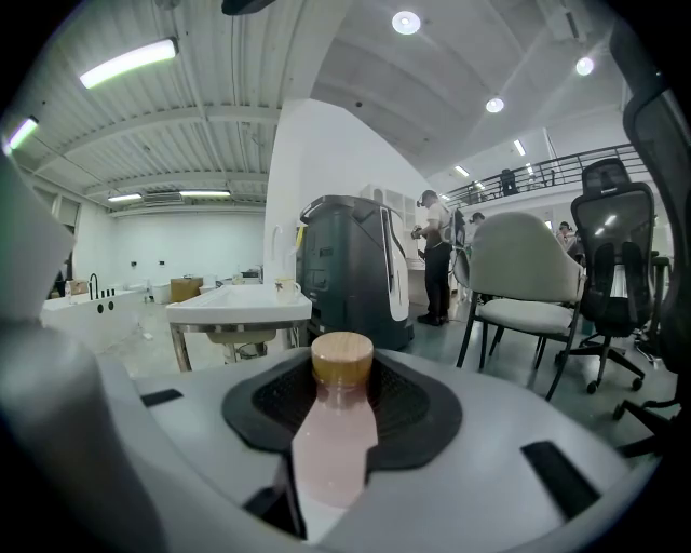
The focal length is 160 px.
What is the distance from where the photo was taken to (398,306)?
1.05 m

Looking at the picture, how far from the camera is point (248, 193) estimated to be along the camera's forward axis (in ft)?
11.45

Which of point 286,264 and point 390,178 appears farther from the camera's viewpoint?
point 390,178

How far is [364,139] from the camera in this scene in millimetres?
2481

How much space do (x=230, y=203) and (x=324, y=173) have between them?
333.6cm

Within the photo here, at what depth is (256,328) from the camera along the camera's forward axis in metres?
0.47

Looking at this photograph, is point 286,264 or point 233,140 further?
point 233,140

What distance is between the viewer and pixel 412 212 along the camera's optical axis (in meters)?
2.66

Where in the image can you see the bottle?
(335, 432)

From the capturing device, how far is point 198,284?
3480 millimetres

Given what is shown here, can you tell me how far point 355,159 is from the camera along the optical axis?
238.6cm

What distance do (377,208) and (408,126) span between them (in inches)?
234.56

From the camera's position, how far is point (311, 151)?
202.5 centimetres

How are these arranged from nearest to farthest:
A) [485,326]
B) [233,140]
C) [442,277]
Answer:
[485,326] → [442,277] → [233,140]

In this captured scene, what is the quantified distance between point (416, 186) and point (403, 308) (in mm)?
2972

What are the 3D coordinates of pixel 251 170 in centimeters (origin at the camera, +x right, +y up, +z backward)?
(-194.6, 208.1, -274.4)

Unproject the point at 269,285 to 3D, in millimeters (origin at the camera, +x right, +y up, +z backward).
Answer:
(-541, -103, -1086)

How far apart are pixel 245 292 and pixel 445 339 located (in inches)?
62.68
